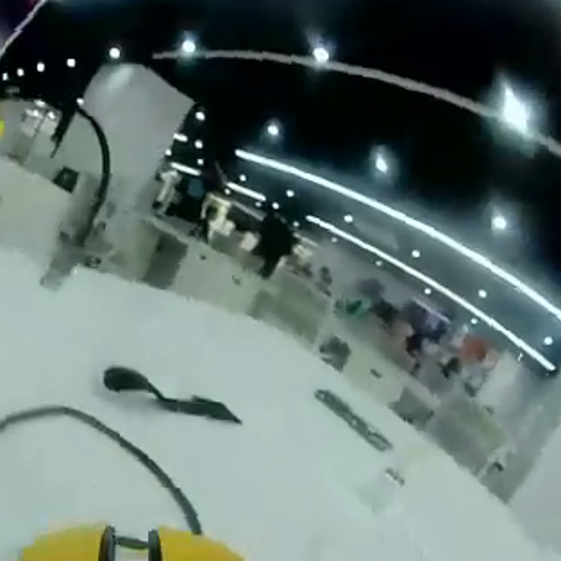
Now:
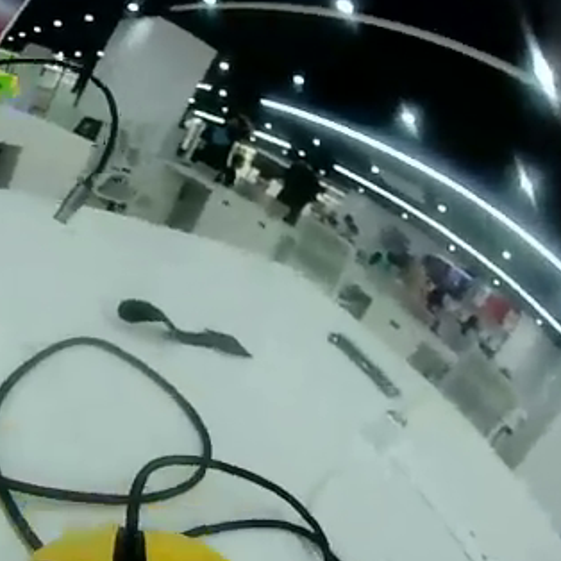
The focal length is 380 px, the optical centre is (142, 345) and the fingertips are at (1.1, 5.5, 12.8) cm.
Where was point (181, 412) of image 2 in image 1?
[161, 486]
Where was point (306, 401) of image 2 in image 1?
[297, 465]
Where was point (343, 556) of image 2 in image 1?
out of view
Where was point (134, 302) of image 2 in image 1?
[121, 370]
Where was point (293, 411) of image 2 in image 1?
[285, 477]
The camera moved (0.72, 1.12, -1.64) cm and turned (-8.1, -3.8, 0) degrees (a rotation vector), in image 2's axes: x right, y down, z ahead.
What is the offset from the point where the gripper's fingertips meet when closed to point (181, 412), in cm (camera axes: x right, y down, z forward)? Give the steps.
In image 1: (161, 486)
Lens distortion: too large to triangulate
Depth: about 23.1 cm
Right of the camera = (x - centre x) * depth / focal length = (181 - 142) * 23.1 / 380 = 2.4 cm
Down from the camera = (y - centre y) * depth / focal length = (412 - 345) * 23.1 / 380 = 4.1 cm
Offset = (right, down, depth) - fingertips = (2.4, 4.1, 23.1) - (1.1, 5.5, 12.8) = (1.3, -1.4, 10.3) cm
Is that point where the fingertips would close? no
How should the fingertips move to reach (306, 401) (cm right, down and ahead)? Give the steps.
In image 1: (297, 465)
Lens distortion: too large to triangulate
Depth: about 32.1 cm
Right of the camera: about 14.9 cm
Down from the camera: about 5.1 cm
Offset = (right, down, depth) - fingertips = (14.9, 5.1, 32.1) - (1.1, 5.5, 12.8) = (13.8, -0.4, 19.3) cm
Is that point where the fingertips would close? no
